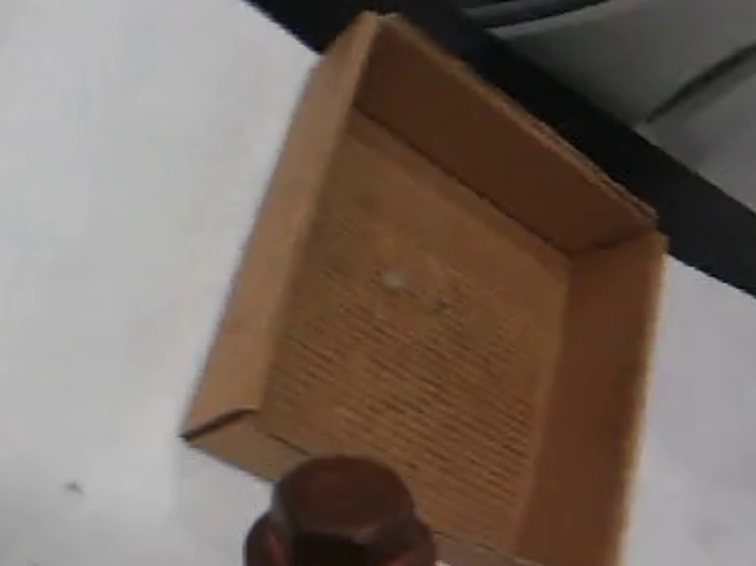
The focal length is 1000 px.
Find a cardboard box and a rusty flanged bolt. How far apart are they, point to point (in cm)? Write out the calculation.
Cardboard box: pixel (439, 312), depth ≈ 39.5 cm
Rusty flanged bolt: pixel (341, 546), depth ≈ 9.7 cm
Offset across the image ≈ 5.9 cm
Depth offset = 39.5 − 9.7 = 29.8 cm
Total distance = √(offset across the image² + depth offset²) = √(5.9² + 29.8²) = 30.4 cm
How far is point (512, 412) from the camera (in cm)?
40.2
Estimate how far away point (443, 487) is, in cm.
37.0
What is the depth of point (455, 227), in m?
0.410
